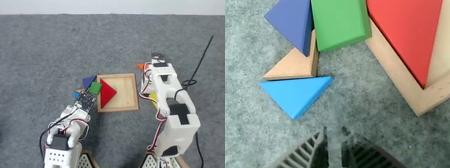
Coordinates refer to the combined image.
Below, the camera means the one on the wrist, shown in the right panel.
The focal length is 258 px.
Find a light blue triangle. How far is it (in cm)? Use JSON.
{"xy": [296, 95], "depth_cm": 15.9}
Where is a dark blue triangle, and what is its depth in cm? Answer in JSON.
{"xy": [294, 13], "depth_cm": 17.1}
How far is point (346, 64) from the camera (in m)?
0.165
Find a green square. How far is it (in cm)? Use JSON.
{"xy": [341, 13], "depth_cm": 15.6}
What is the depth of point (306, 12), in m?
0.167
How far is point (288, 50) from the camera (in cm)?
17.9
